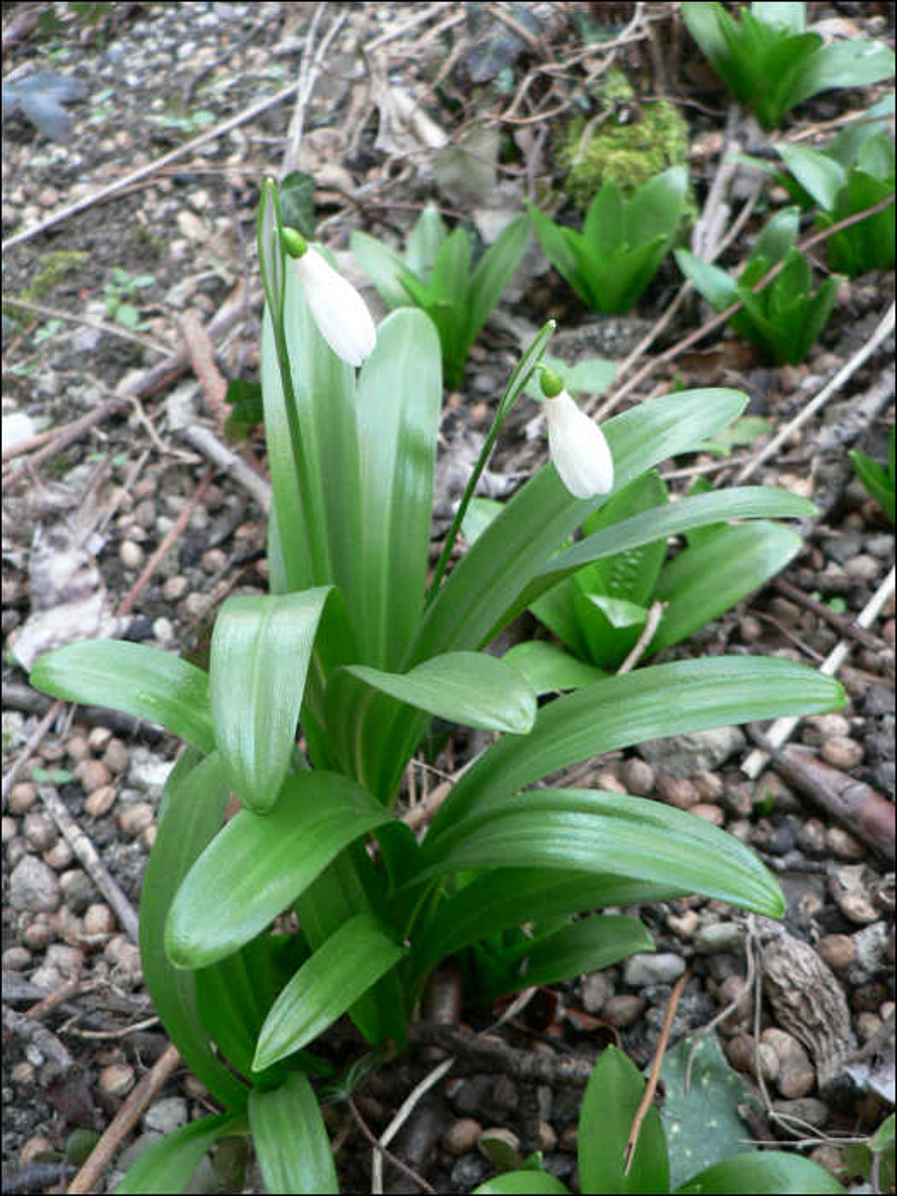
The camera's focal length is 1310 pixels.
[request] what length is the stone at (692, 750)
A: 1.2 inches B: 2.0 inches
[reply] A: 1.2 inches
[request] Which has the lower depth value, the stone at (692, 750) or the long strap-shaped leaf at (639, 718)?
A: the stone B: the long strap-shaped leaf
[reply] B: the long strap-shaped leaf
[request] What's the physical length of the drooping white flower at (332, 303)?
A: 1.2 inches B: 2.1 inches C: 3.7 inches
[reply] A: 1.2 inches
[request] Please tell me whether the drooping white flower at (332, 303) or the thin stick at (829, 670) is farther from the camera.
A: the thin stick B: the drooping white flower
[reply] A: the thin stick
[request] If you measured straight from the thin stick at (829, 670) to the stone at (692, 750) with a ruler, what would you get?
A: 3.8 inches B: 2.0 inches
[reply] B: 2.0 inches
